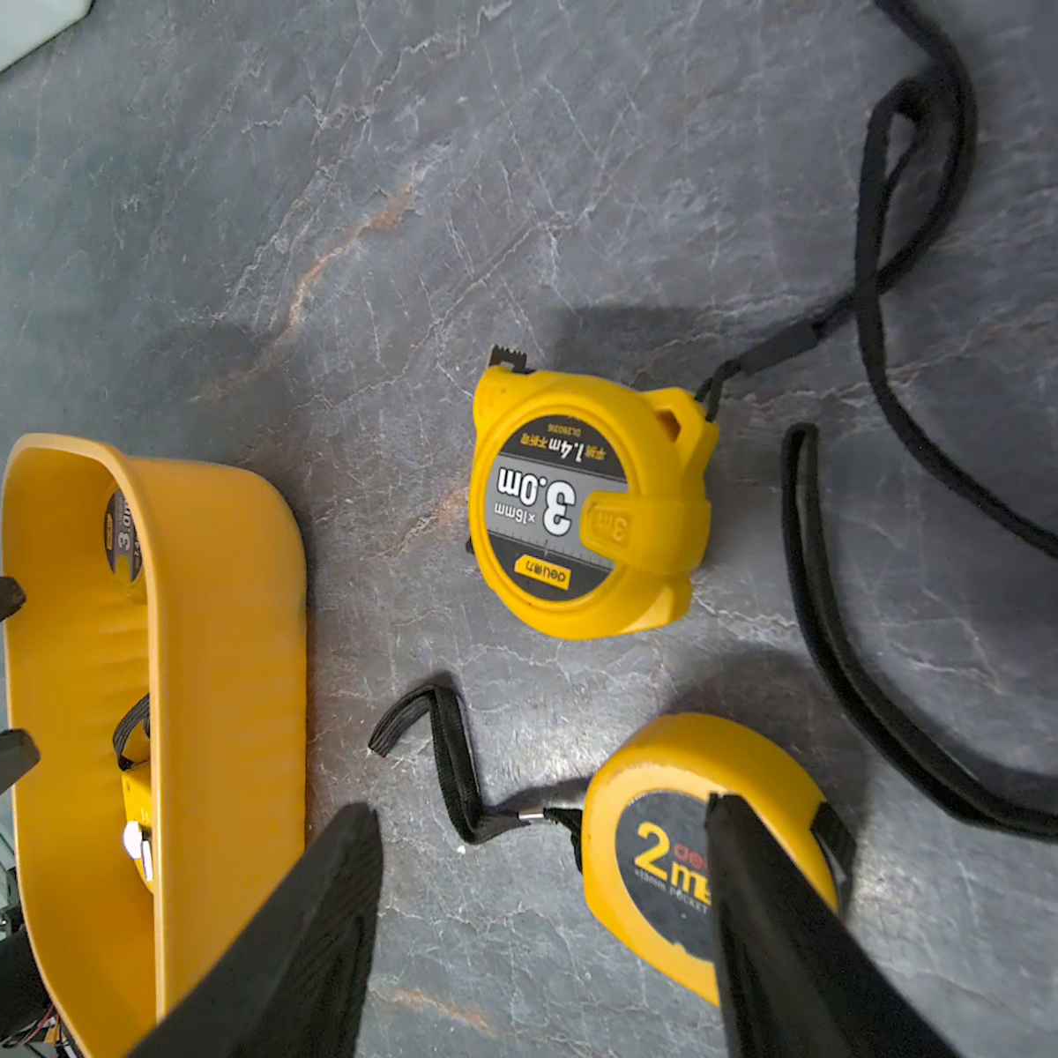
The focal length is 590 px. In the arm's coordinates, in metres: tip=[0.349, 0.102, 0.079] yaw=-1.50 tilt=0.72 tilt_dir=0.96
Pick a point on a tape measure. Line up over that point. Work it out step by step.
Tape measure: pixel (588, 501)
Going straight down, the gripper lands at: (659, 747)
Error right in the image: about -0.013 m
Error up in the image: about 0.051 m
Image right, in the arm's axes = (cos(yaw), sin(yaw)) = (cos(-1.50), sin(-1.50)) = (0.071, -0.997)
Image up, in the arm's axes = (-sin(yaw), cos(yaw)) = (0.997, 0.071)
Move = error right * image right + error up * image up = -0.013 * (0.071, -0.997) + 0.051 * (0.997, 0.071) = (0.050, 0.017) m
Goal = tip + move = (0.349, 0.102) + (0.050, 0.017) = (0.399, 0.119) m
Distance to move = sqrt(0.050^2 + 0.017^2) = 0.053 m
Lined up already (within 0.02 m)? 0.053 >= 0.02, so no
